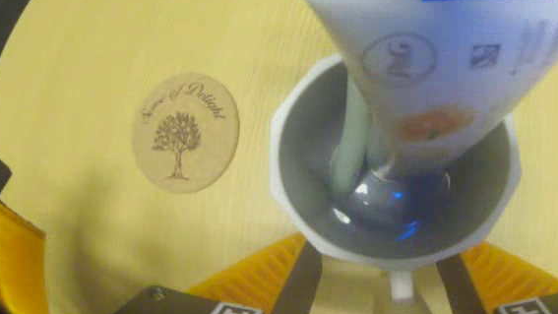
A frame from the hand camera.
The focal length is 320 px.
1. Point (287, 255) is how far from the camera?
Approximately 13.4cm.
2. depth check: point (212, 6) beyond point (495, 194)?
Yes.
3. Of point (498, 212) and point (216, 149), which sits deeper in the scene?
Point (216, 149).
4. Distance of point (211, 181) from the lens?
Approximately 20.3cm.
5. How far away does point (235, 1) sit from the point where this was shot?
Approximately 21.9cm.
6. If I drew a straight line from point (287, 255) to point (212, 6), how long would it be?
Approximately 21.0cm.
